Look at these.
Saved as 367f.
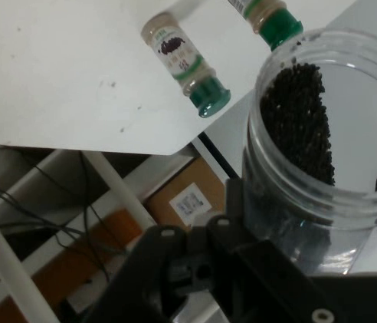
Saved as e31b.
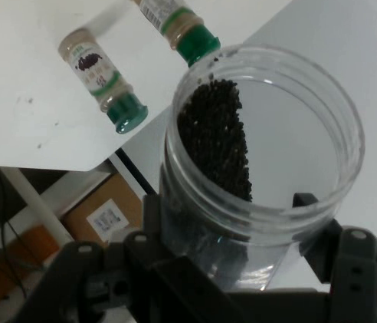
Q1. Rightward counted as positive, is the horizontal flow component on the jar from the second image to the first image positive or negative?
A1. Positive.

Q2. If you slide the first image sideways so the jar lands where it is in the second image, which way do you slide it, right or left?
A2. Left.

